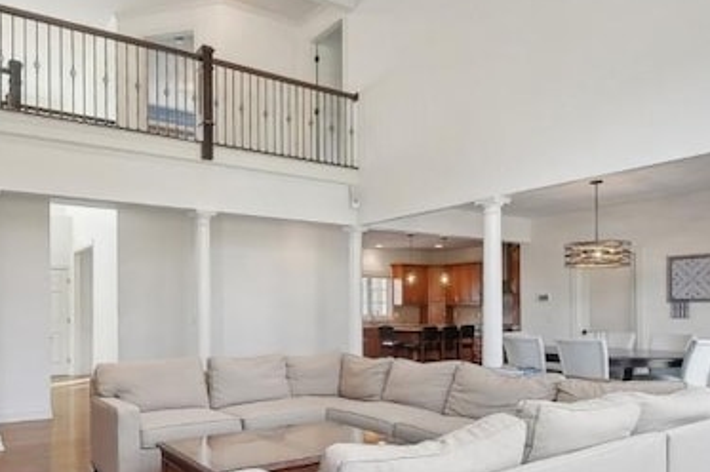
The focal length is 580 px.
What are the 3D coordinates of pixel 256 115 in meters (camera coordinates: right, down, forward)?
(-1.43, -1.69, 8.33)

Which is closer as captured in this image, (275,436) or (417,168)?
(275,436)

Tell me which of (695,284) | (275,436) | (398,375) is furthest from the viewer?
(695,284)

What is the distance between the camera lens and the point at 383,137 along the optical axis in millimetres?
7280

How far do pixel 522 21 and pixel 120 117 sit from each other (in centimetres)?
526

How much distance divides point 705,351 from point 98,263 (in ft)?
25.0

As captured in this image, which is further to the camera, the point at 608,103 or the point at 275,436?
the point at 608,103

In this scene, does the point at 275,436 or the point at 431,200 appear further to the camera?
the point at 431,200

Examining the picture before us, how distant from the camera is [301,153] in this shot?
813 centimetres

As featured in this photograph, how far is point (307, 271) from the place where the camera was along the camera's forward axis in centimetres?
854

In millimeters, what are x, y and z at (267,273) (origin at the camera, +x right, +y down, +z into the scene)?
(-1258, 535, 8128)

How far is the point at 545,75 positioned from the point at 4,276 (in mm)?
5803

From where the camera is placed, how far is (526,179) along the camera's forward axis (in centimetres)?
562

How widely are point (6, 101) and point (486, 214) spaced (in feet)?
18.4

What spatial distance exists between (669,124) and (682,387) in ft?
7.31

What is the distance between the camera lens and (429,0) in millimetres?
6810

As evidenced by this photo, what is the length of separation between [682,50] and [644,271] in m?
3.82

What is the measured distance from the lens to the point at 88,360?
9.63m

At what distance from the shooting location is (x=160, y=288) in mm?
7475

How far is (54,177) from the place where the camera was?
5.32 metres

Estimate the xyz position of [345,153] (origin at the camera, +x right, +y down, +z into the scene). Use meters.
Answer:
(-0.16, -1.07, 7.83)

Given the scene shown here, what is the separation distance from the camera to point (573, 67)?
208 inches

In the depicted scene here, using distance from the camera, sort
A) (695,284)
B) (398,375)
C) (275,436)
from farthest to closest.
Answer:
(695,284) > (398,375) > (275,436)
